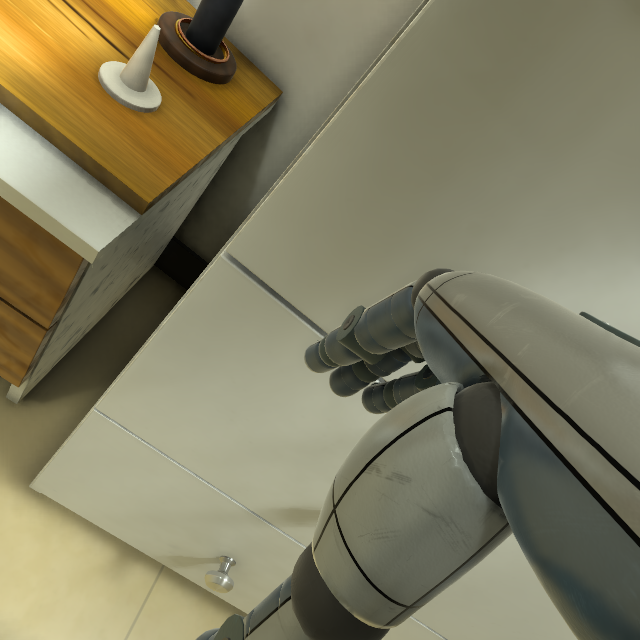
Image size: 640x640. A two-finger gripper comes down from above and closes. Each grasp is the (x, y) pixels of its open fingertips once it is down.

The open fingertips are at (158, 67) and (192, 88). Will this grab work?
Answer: No

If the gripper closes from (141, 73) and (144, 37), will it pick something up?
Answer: Yes

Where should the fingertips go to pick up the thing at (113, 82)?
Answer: [[126, 43], [163, 67]]

